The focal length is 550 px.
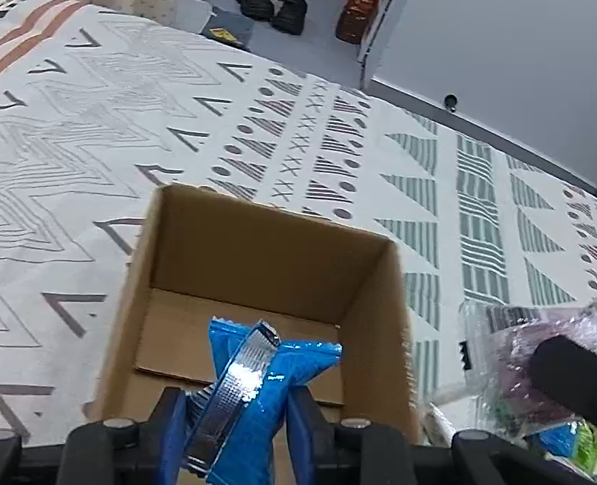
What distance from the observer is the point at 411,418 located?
26.7 cm

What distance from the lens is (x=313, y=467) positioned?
9.9 centimetres

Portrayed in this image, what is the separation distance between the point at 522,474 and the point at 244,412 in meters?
0.08

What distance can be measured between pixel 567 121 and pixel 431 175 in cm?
128.0

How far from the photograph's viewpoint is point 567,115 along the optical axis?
160.7cm

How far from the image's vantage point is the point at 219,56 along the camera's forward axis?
2.202 feet

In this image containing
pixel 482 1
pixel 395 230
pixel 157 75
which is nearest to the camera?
pixel 395 230

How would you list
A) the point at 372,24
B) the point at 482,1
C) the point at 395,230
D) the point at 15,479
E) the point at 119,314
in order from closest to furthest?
the point at 15,479, the point at 119,314, the point at 395,230, the point at 482,1, the point at 372,24

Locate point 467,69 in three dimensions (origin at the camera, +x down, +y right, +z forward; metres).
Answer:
(-0.540, 0.538, 1.589)

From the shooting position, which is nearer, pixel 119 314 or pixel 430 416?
pixel 119 314

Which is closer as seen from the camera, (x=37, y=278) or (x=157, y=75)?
(x=37, y=278)

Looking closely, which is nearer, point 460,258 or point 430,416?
point 430,416

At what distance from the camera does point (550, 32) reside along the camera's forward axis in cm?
144.1

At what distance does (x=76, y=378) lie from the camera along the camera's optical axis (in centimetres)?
31.1

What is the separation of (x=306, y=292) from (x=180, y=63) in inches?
15.40

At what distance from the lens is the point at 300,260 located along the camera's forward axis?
0.35 m

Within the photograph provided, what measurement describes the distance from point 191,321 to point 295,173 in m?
0.23

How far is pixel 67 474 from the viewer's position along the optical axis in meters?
0.07

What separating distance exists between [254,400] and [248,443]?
0.01 metres

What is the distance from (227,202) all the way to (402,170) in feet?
1.11

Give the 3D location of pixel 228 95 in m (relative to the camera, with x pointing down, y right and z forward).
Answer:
(-0.173, -0.079, 0.617)

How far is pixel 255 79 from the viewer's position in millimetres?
658

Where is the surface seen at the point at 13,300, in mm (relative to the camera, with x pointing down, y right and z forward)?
(39, -194, 333)
